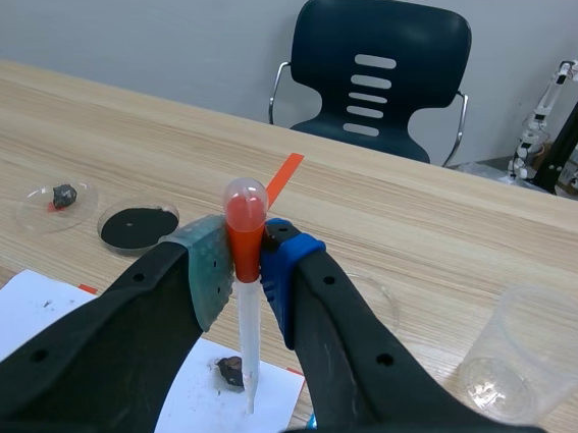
Which of these is closer to the viewer: the spot at pixel (451, 368) or the spot at pixel (219, 240)?
The spot at pixel (219, 240).
Need to know if the spot at pixel (443, 371) is further from the camera than the spot at pixel (553, 182).
No.
From the camera, how far is the spot at pixel (67, 310)?
364 millimetres.
